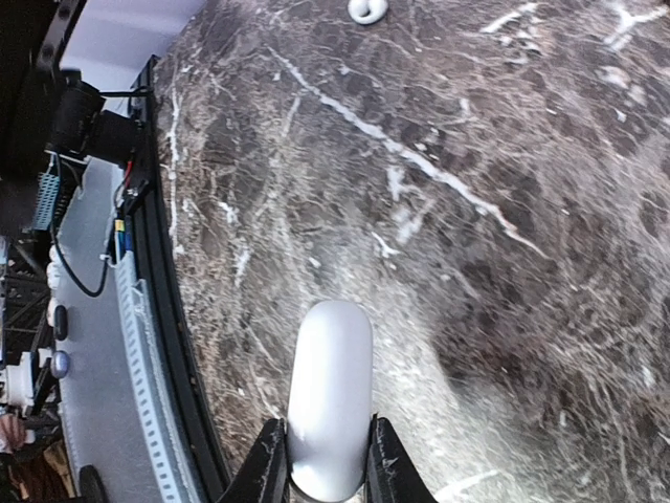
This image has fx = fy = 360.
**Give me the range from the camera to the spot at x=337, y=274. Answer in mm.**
198 millimetres.

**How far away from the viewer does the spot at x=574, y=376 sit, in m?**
0.117 metres.

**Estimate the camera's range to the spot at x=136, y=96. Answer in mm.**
458 millimetres.

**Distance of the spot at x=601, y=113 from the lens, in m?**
0.123 metres.

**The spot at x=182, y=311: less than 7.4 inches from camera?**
No.

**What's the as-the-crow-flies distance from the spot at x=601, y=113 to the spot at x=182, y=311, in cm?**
31.7 centimetres.

